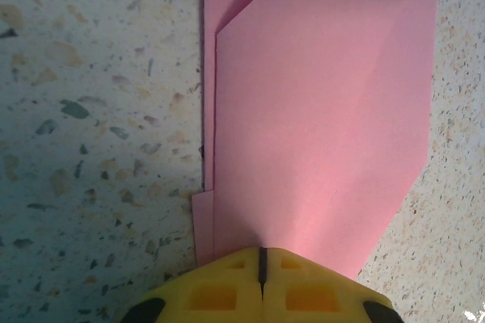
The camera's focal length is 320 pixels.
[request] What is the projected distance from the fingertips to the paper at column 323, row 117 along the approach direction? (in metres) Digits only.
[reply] 0.027
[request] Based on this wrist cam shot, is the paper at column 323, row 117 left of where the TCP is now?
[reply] no
